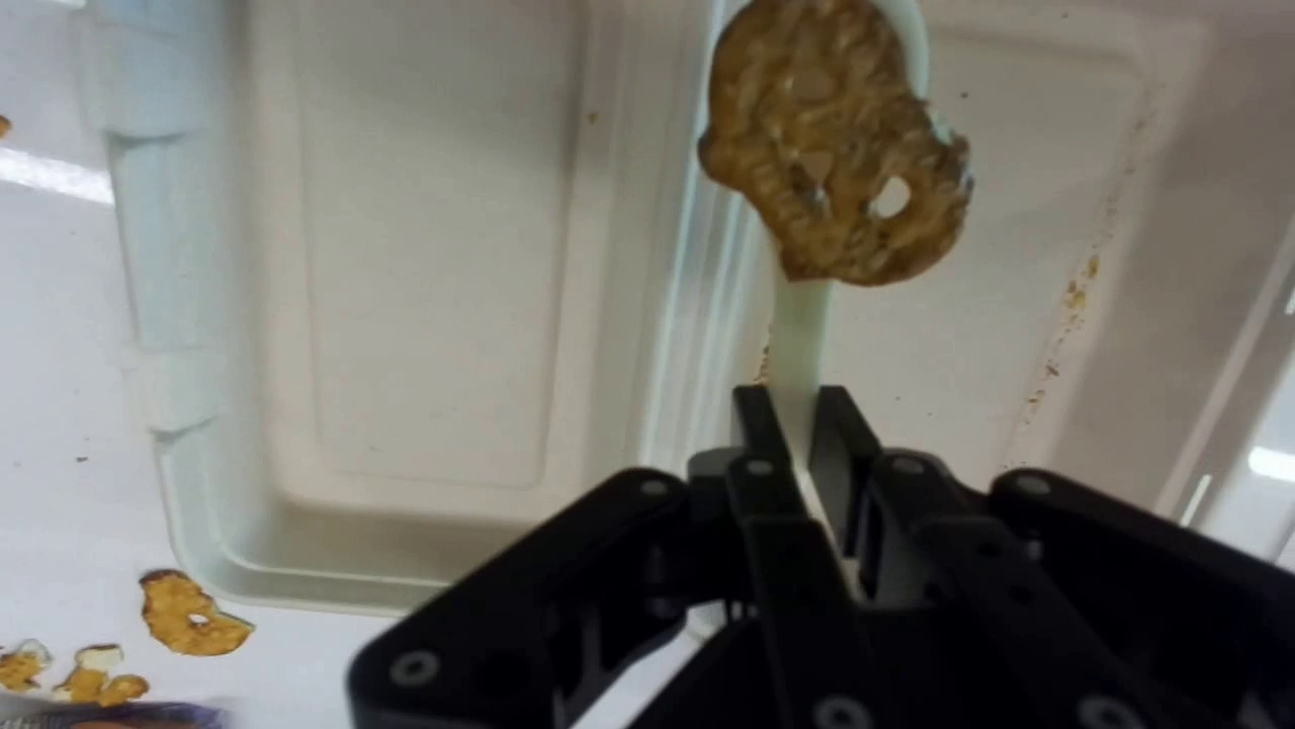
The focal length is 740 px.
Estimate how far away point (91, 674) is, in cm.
28.6
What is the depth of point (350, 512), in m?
0.262
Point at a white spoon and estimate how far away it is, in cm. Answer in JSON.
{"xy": [799, 344], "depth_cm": 16.3}
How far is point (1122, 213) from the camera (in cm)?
23.5
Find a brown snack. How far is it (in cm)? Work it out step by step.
Location: (849, 131)
Edges: (745, 195), (912, 88)
Span in the image = √((912 − 745)² + (195 − 88)²) = 198 px
Actual span ≈ 3.5 cm
Depth = focal length × actual span / span in the image = 740 × 3.5 / 198 = 13.1 cm
